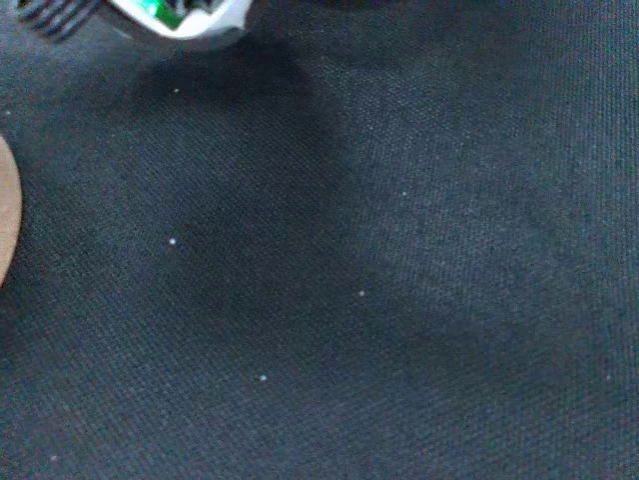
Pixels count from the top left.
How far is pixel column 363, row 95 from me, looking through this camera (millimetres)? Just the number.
115
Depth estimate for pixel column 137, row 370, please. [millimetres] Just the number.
90
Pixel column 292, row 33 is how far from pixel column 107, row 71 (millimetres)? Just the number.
38
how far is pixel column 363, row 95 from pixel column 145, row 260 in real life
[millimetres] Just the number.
50
